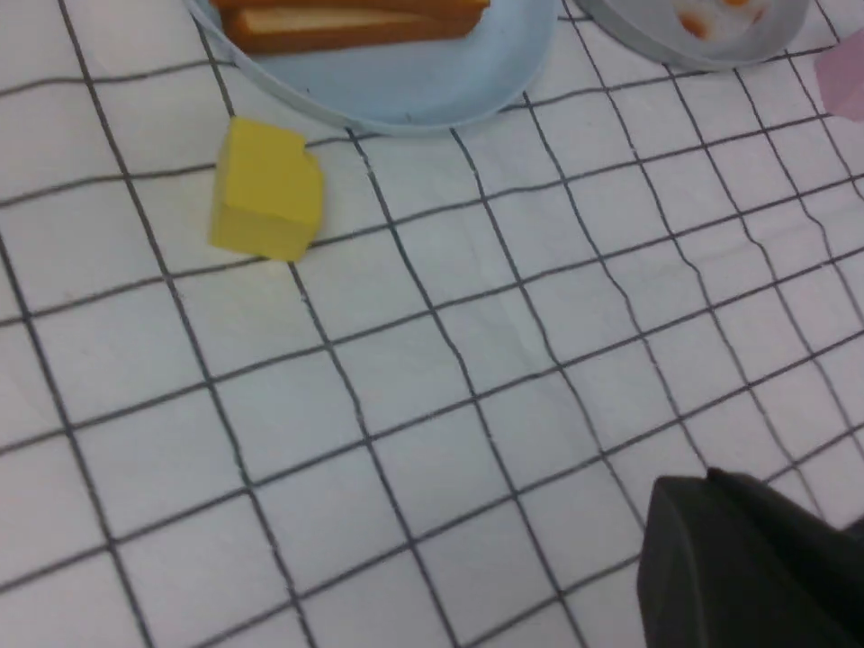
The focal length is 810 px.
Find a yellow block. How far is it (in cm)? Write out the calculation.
Location: (267, 190)
Edges: (257, 255), (281, 129)
Size in pixels = √((281 − 257)² + (255 − 129)²) = 128 px
Physical size ≈ 4.7 cm
Depth = focal length × physical size ÷ size in pixels = 810 × 4.7 ÷ 128 = 29.7 cm
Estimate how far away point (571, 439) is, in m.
0.338
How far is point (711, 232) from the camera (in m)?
0.404
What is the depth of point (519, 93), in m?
0.378
